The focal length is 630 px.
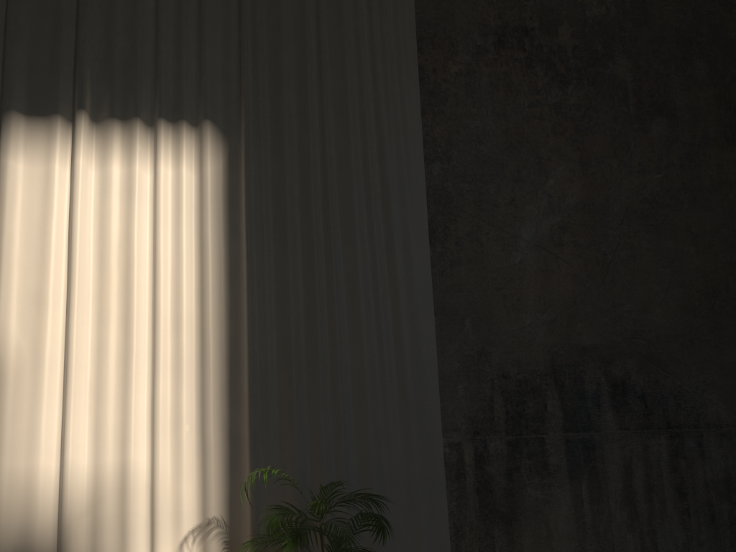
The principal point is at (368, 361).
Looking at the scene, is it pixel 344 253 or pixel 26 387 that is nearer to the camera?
pixel 26 387

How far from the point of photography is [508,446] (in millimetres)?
5569

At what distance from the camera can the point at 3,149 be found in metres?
5.15

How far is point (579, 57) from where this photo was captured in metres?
6.39

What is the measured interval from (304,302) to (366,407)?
3.39 feet

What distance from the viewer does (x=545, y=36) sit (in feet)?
20.9

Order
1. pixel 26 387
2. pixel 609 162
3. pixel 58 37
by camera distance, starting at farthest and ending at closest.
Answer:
pixel 609 162
pixel 58 37
pixel 26 387

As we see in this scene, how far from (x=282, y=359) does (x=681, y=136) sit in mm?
4654

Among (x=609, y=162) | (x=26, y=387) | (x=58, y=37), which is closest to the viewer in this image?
(x=26, y=387)

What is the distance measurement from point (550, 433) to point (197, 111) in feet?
13.9

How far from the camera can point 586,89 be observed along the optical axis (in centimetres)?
634

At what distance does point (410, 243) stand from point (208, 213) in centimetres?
176

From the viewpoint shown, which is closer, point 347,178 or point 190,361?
point 190,361

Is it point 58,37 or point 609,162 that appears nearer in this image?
point 58,37

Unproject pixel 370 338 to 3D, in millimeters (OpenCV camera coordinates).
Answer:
(21, -198, 5375)

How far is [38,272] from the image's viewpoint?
5076 mm

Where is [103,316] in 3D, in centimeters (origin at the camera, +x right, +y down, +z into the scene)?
(-213, -36, 510)

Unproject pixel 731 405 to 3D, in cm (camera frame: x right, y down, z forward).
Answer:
(343, 42, 596)

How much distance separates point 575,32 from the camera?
644 cm

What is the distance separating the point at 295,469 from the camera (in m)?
5.08

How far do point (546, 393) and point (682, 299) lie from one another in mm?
1710

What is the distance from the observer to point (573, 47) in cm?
640

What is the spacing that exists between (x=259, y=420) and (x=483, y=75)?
3.98 meters
